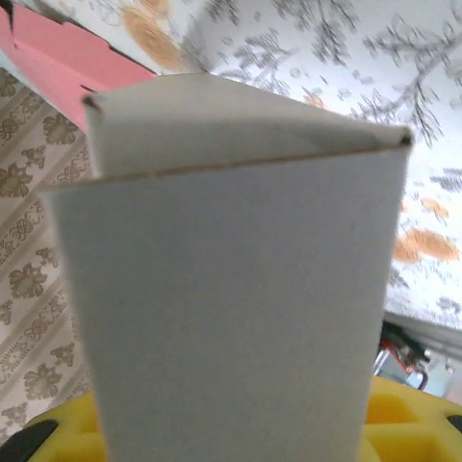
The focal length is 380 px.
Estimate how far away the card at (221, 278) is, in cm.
5.2
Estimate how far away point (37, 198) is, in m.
0.727
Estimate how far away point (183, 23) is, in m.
0.180
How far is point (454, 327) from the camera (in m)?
0.307
